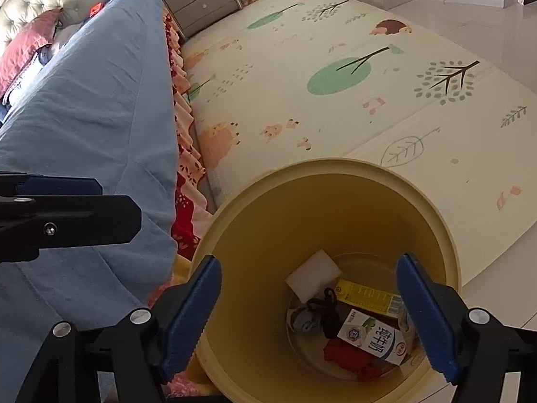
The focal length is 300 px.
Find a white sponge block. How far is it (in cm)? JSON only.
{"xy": [312, 275], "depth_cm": 46.8}
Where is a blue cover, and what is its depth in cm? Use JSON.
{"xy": [84, 110], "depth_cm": 30.6}
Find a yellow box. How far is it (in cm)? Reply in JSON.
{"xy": [368, 296], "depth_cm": 44.2}
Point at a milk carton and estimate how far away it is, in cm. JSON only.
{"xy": [372, 338], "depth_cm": 40.3}
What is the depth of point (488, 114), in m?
0.621
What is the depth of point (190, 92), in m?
1.126
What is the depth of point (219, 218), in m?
0.344
